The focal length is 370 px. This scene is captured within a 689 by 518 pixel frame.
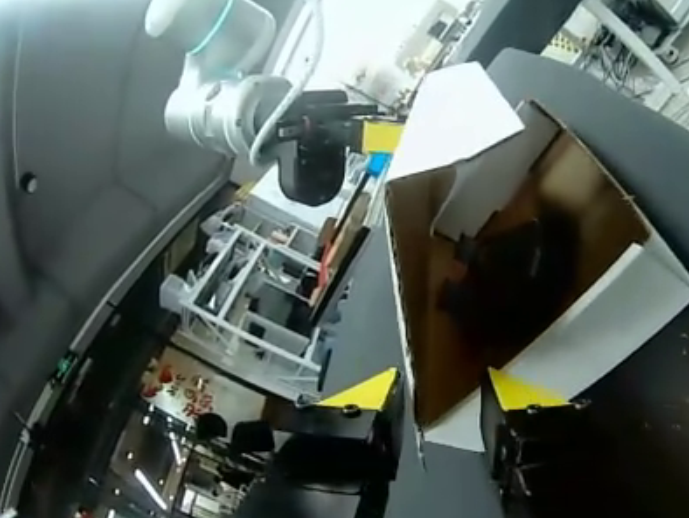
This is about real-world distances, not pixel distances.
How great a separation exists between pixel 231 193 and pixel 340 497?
16.592 ft

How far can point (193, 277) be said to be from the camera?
327.8cm

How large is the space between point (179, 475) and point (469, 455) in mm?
4761

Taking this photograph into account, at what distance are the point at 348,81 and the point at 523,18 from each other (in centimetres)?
391.1

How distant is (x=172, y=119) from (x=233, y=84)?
0.446 feet

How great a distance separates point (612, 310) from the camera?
0.331ft

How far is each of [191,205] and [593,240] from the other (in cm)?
447.4

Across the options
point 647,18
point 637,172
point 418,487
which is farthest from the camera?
point 647,18

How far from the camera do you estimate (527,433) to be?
6.8 cm

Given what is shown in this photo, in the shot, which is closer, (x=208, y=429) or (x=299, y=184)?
(x=299, y=184)

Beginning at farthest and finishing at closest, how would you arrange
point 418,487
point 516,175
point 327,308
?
point 327,308 → point 516,175 → point 418,487

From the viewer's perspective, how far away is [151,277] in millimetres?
3498

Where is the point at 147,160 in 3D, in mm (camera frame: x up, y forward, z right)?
(1010, 3545, -2226)

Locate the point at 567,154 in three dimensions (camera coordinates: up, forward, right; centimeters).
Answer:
(7.5, 21.8, 15.4)

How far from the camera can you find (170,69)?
3.226 meters

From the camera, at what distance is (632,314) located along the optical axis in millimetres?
101

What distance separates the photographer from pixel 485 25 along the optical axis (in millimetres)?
985

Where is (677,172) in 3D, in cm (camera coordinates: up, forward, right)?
(4.1, 11.7, 15.3)

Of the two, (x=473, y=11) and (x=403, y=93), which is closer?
(x=473, y=11)

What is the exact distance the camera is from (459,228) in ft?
0.966

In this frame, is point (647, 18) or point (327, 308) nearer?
point (647, 18)

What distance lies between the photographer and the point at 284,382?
3245 millimetres

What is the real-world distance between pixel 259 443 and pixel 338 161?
1.605m
